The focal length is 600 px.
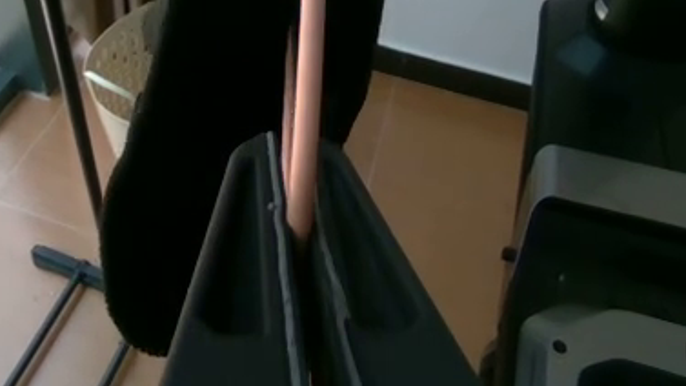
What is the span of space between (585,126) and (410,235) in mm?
973

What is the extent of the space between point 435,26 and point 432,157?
13.67 inches

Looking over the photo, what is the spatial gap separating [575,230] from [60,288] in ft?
3.55

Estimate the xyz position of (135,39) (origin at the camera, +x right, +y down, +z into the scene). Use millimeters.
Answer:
(-482, -359, 1302)

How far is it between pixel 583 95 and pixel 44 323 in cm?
106.3

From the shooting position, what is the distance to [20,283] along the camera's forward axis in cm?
116.4

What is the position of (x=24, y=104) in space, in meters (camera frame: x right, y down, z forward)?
(-0.861, -0.240, 1.469)

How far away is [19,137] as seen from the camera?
1396 mm

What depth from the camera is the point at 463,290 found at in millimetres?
1372

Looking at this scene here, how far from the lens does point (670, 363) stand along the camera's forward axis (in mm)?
370

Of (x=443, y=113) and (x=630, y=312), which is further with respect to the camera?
(x=443, y=113)

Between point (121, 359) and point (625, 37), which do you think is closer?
point (625, 37)

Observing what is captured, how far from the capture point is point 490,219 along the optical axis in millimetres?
1504

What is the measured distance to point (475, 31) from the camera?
158.8 cm

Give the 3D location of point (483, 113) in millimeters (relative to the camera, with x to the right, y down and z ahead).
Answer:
(382, -224, 1730)

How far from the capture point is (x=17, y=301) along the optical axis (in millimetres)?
1141

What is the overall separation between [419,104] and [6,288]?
1.17 meters

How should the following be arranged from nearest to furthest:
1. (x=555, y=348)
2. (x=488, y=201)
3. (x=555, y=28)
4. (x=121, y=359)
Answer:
(x=555, y=348) < (x=555, y=28) < (x=121, y=359) < (x=488, y=201)

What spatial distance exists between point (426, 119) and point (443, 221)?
1.117 ft

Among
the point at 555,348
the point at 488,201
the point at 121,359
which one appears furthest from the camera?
the point at 488,201

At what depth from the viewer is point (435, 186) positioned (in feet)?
5.04

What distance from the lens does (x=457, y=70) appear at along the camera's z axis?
1679 millimetres

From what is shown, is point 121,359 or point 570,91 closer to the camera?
point 570,91
